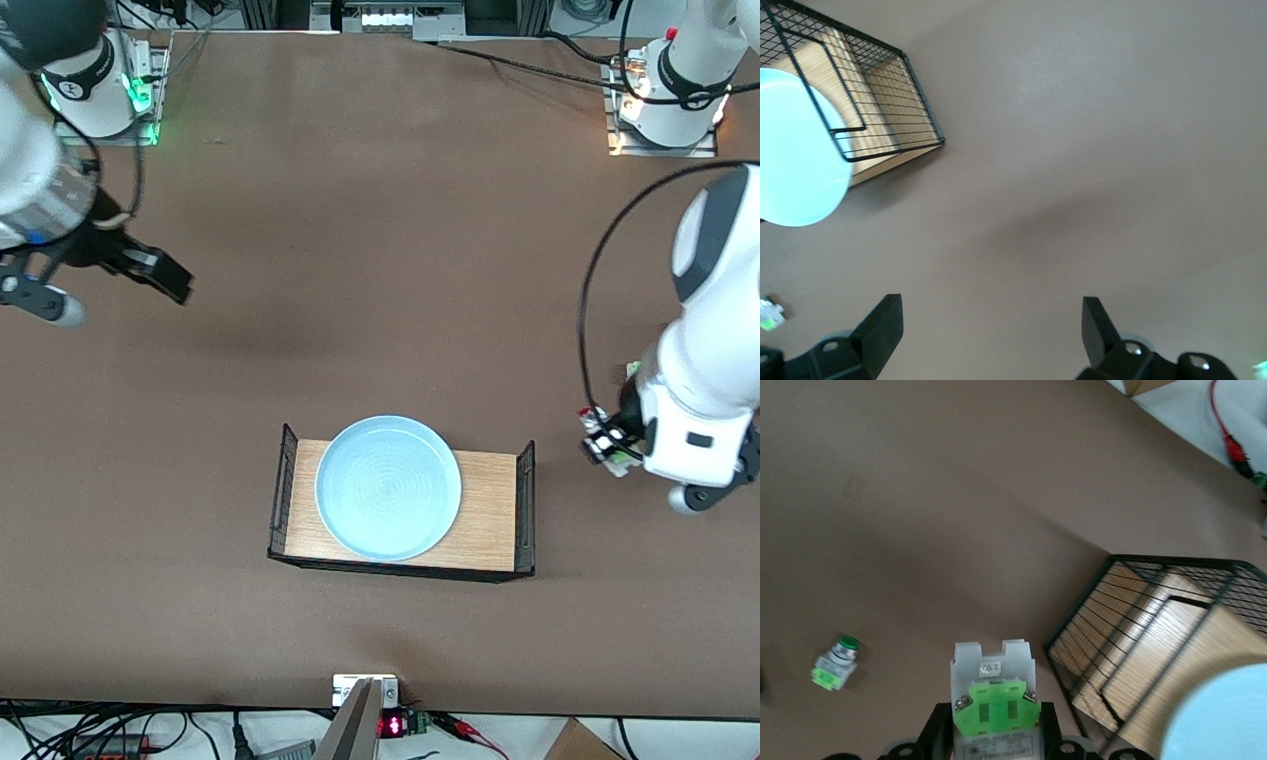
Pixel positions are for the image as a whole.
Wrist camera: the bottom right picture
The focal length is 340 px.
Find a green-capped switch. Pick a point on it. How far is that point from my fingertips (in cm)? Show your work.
Where the fingertips would meet: pixel (995, 721), depth: about 16.4 cm
Green-capped switch: pixel (834, 666), depth: about 42.0 cm
Ahead = object depth - fingertip depth = 42.0 - 16.4 = 25.6 cm
Right of the fingertips: about -21.7 cm
Down from the fingertips: about 2.9 cm
Distance = sqrt(ahead^2 + right^2 + down^2) = sqrt(25.6^2 + (-21.7)^2 + 2.9^2) = 33.7 cm
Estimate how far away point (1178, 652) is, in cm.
23.1
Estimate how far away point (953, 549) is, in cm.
43.6
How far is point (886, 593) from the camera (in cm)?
43.9
